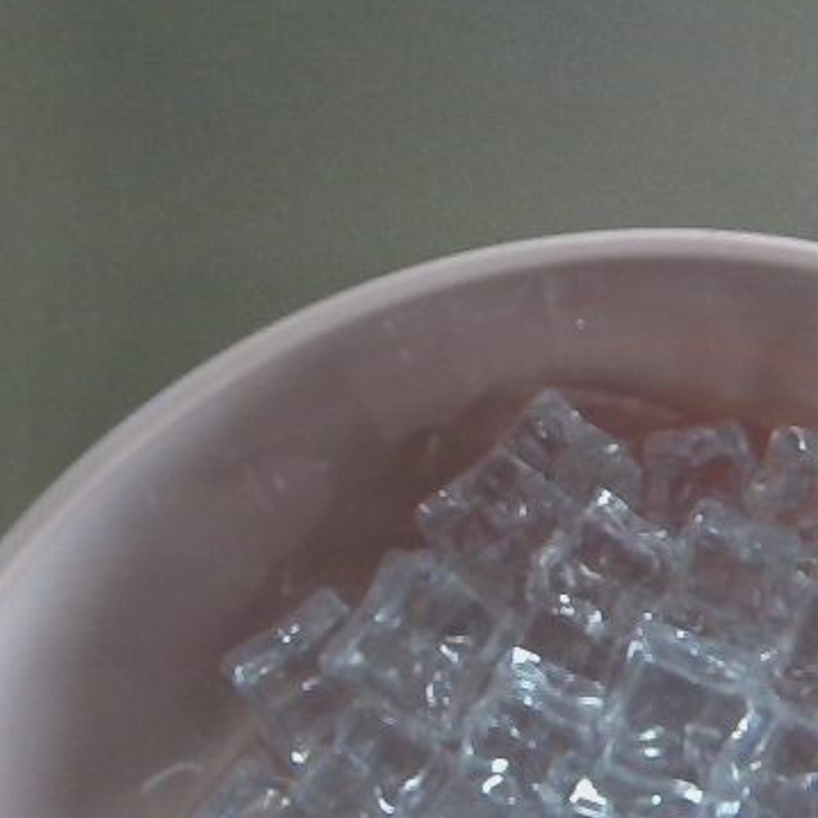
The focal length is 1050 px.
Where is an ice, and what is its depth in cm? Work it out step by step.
Location: (691, 463)
Edge pixels: (644, 482), (752, 466)
Span in the image = √((752 − 644)² + (482 − 466)²) = 109 px
Actual span ≈ 1.9 cm
Distance = focal length × actual span / span in the image = 1050 × 1.9 / 109 = 18.3 cm
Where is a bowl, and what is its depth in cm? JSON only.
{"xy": [64, 718], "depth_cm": 15.0}
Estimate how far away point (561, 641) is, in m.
0.179
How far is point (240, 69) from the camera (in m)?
0.226
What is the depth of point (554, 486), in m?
0.182
